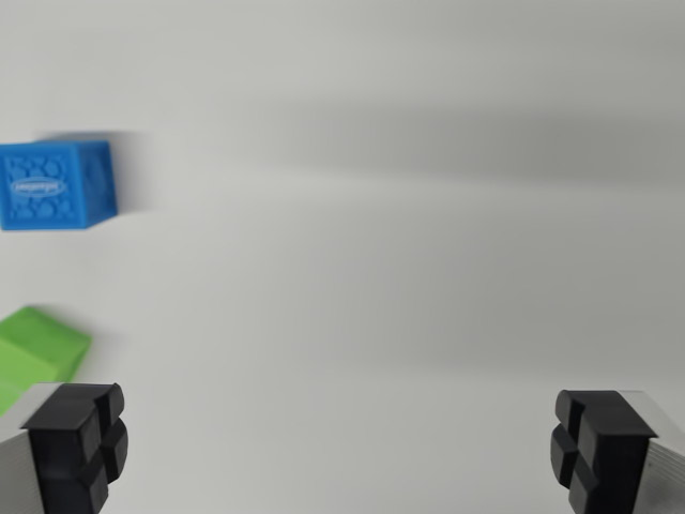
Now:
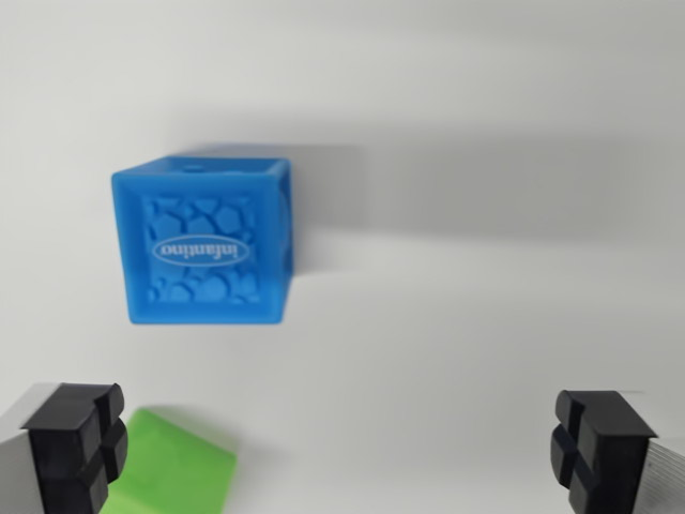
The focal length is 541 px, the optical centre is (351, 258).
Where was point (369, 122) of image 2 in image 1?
[154, 118]
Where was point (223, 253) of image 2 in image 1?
[50, 188]
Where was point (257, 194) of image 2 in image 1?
[66, 153]
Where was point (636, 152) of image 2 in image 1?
[316, 133]
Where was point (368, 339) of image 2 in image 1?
[170, 255]
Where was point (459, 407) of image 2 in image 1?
[233, 299]
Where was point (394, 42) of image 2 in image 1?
[163, 71]
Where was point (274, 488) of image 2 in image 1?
[119, 360]
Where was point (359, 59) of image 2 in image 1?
[144, 81]
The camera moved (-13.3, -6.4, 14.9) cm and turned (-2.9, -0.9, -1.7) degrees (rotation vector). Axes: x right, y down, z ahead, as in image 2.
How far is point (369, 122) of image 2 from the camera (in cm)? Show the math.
Same point in image 1: (154, 118)
Lens distortion: small
Without the rotation = (154, 118) rotated by (2.9, 0.9, 1.7) degrees = (165, 83)
Disparity in x = 165 - 369 = -204 px
Pixels from centre = 165 - 351 = -186 px
Depth = (focal length * move right - pixels from centre * move ahead) / disparity = (541 * (-13.3) - (-186) * 14.9) / (-204) = (-7195.3 - (-2771.4)) / (-204) = -4423.9 / (-204) = 21.7 cm
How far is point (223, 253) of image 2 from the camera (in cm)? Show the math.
Same point in image 1: (50, 188)
Lens distortion: small
Without the rotation = (50, 188) rotated by (2.9, 0.9, 1.7) degrees = (61, 152)
Disparity in x = 61 - 223 = -162 px
Pixels from centre = 61 - 351 = -290 px
Depth = (focal length * move right - pixels from centre * move ahead) / disparity = (541 * (-13.3) - (-290) * 14.9) / (-162) = (-7195.3 - (-4321)) / (-162) = -2874.3 / (-162) = 17.7 cm
